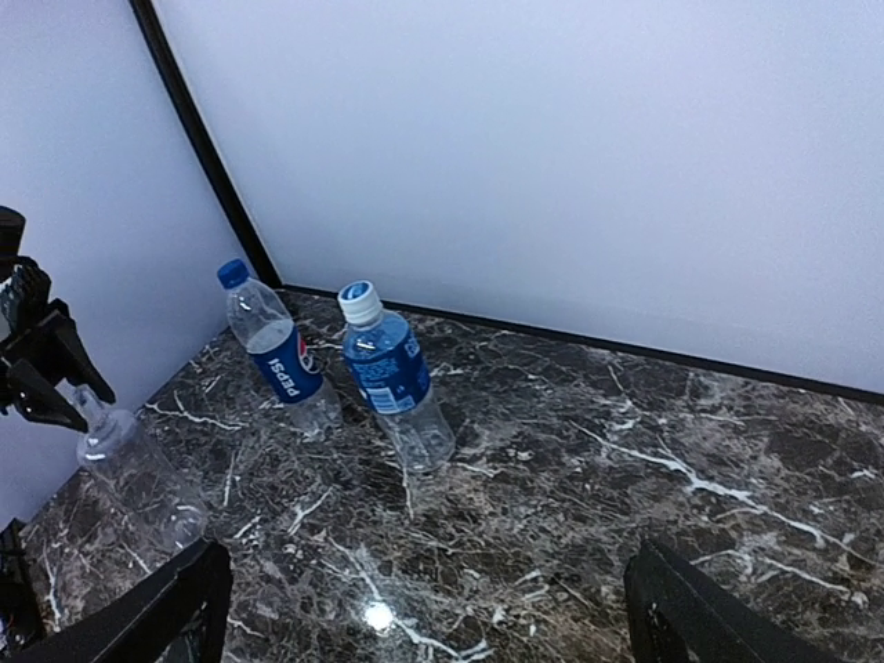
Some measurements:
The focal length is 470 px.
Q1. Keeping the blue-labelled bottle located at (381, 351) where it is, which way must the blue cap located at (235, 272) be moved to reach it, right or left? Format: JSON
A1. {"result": "right"}

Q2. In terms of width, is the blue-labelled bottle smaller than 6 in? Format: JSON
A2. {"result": true}

